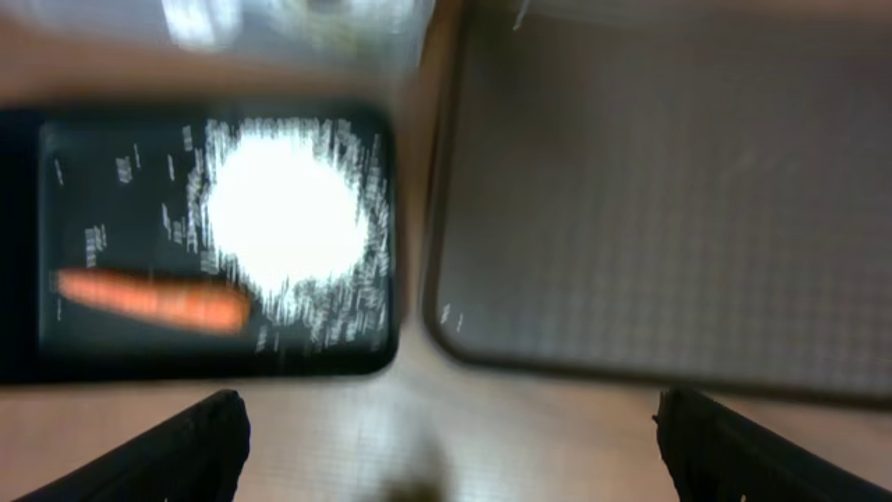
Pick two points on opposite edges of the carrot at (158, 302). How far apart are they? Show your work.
True size ≈ 13.8 cm
Opposite edges: (58, 289), (249, 314)
Apparent size = √((249 - 58)² + (314 - 289)²) = 193 px
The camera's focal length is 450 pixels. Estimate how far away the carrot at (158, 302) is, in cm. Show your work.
Depth = focal length × true size / apparent size = 450 × 13.8 / 193 = 32.2 cm
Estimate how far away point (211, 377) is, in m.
0.325
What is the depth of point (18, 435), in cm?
32.1
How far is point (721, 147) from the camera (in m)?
0.349
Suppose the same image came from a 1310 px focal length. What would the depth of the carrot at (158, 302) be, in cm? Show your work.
Depth = focal length × true size / apparent size = 1310 × 13.8 / 193 = 93.7 cm
